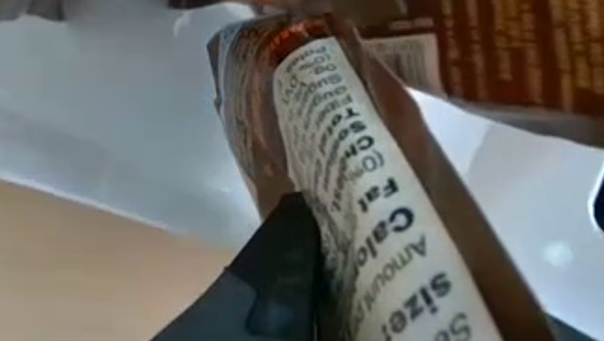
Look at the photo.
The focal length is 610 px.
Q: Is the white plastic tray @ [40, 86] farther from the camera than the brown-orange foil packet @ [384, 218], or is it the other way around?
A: The white plastic tray is further away.
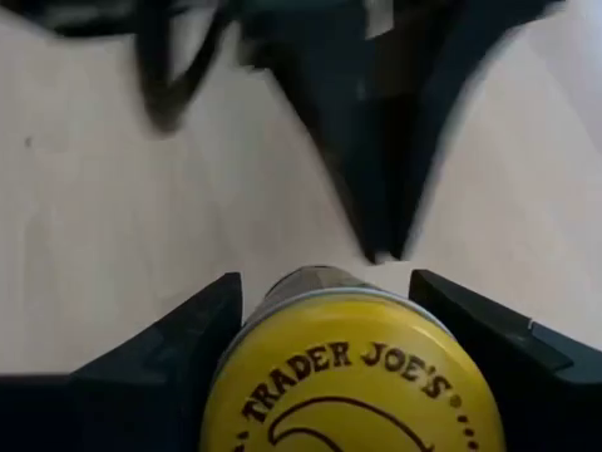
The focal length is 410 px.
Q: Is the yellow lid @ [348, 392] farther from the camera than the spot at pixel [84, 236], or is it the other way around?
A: The spot at pixel [84, 236] is further away.
